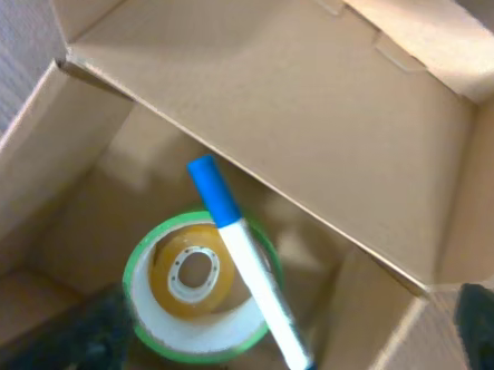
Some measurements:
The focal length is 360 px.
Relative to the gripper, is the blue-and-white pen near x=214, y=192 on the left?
yes
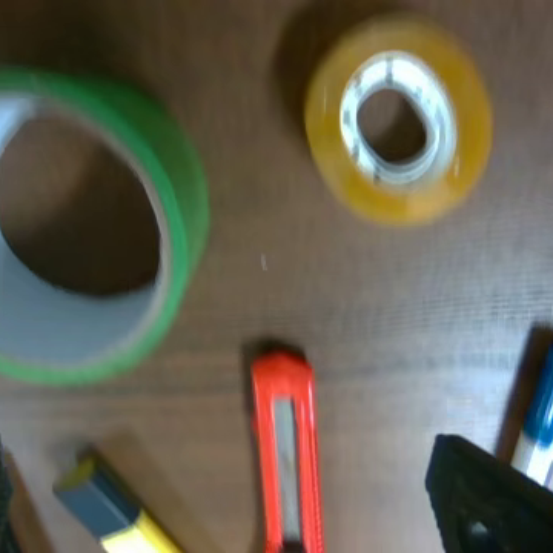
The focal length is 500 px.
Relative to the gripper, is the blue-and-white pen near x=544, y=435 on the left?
no
